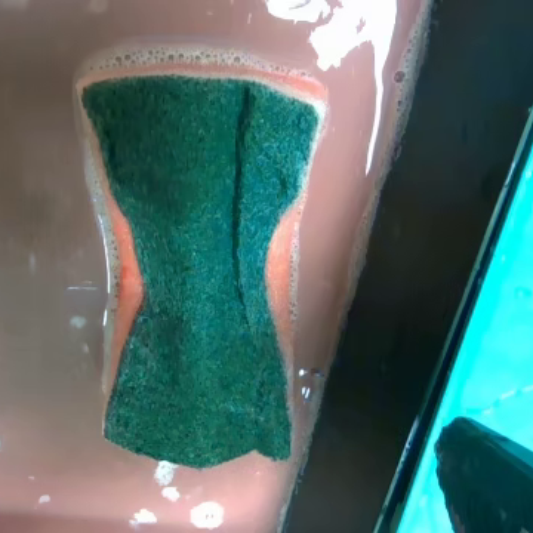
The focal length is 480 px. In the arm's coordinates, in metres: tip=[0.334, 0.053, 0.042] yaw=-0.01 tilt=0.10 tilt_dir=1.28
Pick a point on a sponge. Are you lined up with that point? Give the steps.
Sponge: at (200, 138)
Spot straight below the gripper: (201, 383)
Error right in the image ~ -0.001 m
Error up in the image ~ 0.055 m
Image right, in the arm's axes = (cos(yaw), sin(yaw)) = (cos(-0.01), sin(-0.01)) = (1.000, -0.010)
Image up, in the arm's axes = (-sin(yaw), cos(yaw)) = (0.010, 1.000)
Move = error right * image right + error up * image up = -0.001 * (1.000, -0.010) + 0.055 * (0.010, 1.000) = (0.000, 0.055) m
Goal = tip + move = (0.334, 0.053) + (0.000, 0.055) = (0.334, 0.108) m
Distance to move = sqrt(0.000**2 + 0.055**2) = 0.055 m
Lined up (within 0.02 m)? 0.055 >= 0.02, so no
